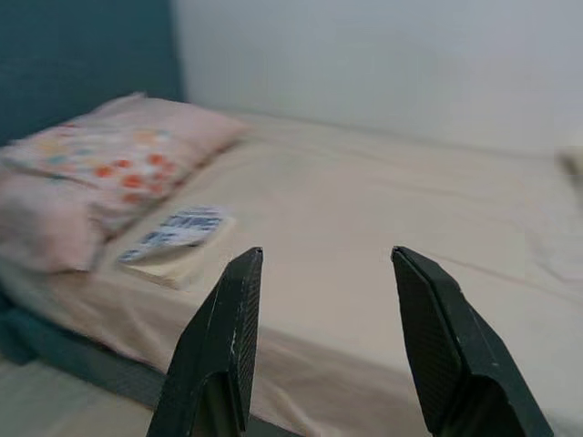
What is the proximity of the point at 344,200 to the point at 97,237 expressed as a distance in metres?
0.50

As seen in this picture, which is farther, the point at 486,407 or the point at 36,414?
the point at 36,414

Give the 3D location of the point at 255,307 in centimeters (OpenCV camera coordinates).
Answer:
(-0.9, 2.3, 9.1)

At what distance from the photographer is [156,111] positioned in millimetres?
926

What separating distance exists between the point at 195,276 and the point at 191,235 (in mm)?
98

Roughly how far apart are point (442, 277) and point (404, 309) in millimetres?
17

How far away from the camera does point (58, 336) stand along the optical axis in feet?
2.62

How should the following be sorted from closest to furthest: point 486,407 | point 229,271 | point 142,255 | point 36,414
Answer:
1. point 486,407
2. point 229,271
3. point 142,255
4. point 36,414

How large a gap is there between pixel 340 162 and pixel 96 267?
0.63 meters

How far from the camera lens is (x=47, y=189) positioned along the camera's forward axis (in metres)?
0.64

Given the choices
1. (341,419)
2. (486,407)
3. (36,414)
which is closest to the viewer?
(486,407)

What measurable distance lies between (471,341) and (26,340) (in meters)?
1.09

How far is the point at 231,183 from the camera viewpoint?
888 millimetres

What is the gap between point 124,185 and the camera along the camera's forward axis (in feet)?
2.33

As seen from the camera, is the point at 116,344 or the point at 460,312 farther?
the point at 116,344

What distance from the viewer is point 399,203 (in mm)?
825

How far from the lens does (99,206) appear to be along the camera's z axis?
2.138ft

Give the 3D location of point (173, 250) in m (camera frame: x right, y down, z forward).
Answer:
(-0.214, 0.068, 0.664)

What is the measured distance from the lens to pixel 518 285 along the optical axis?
60.9 centimetres

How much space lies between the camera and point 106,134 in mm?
799

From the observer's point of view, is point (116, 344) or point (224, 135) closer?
point (116, 344)

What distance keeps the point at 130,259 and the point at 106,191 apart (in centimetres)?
13.7

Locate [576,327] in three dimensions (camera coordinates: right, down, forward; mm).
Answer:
(419, 169, 536)
